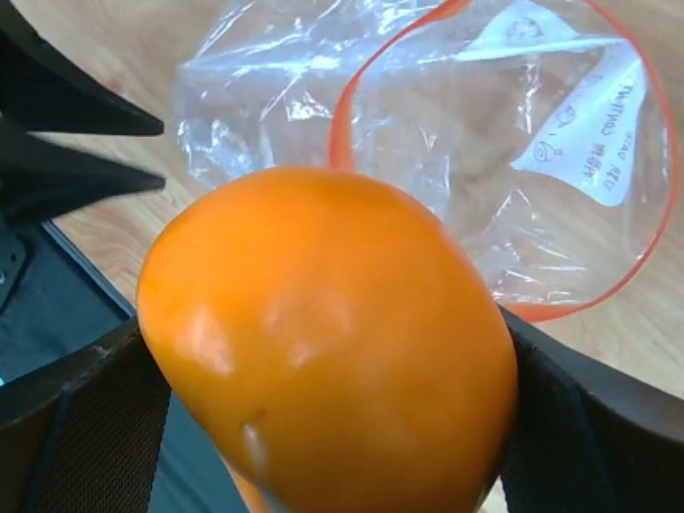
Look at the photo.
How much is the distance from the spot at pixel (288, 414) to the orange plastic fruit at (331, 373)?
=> The distance from the spot at pixel (288, 414) to the orange plastic fruit at (331, 373) is 0.9 cm.
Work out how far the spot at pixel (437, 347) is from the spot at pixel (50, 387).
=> Measured point to point, the spot at pixel (437, 347) and the spot at pixel (50, 387) are 5.9 cm apart.
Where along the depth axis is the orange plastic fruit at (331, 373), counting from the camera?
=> The orange plastic fruit at (331, 373) appears at a camera distance of 9.0 cm.
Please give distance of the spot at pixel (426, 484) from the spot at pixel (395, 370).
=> Going straight from the spot at pixel (426, 484) to the spot at pixel (395, 370) covers 1.9 cm.
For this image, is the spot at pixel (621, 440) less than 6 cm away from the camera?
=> no
